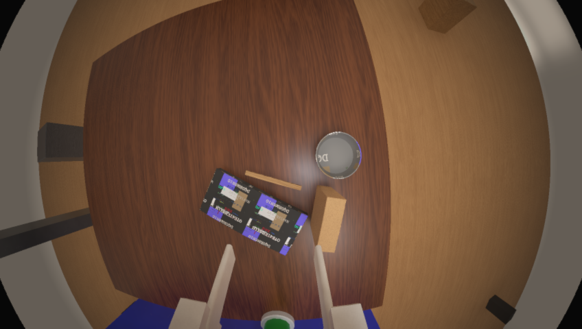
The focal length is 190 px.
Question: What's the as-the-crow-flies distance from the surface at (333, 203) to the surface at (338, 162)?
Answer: Roughly 138 millimetres

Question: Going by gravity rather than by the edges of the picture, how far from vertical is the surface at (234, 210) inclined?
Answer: Roughly 90°

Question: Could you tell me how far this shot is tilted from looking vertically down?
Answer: Roughly 2°

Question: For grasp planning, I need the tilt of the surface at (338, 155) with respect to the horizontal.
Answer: Roughly 0°

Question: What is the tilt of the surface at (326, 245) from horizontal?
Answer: Roughly 0°

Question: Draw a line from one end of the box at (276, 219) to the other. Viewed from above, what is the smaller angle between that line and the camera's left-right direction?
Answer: Roughly 27°

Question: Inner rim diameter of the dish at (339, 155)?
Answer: Roughly 86 millimetres

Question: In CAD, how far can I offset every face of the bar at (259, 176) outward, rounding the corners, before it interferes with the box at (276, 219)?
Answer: Roughly 14 millimetres

